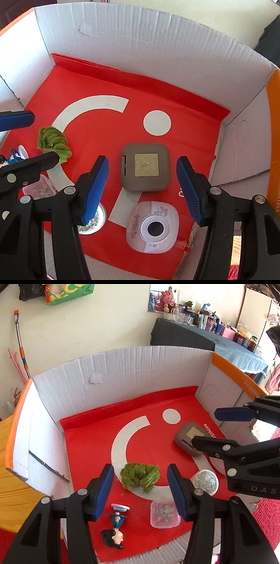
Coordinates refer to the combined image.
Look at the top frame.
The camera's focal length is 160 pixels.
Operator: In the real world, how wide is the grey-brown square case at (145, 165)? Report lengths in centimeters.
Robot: 4.7 centimeters
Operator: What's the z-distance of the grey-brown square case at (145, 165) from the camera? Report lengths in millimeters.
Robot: 143 millimeters
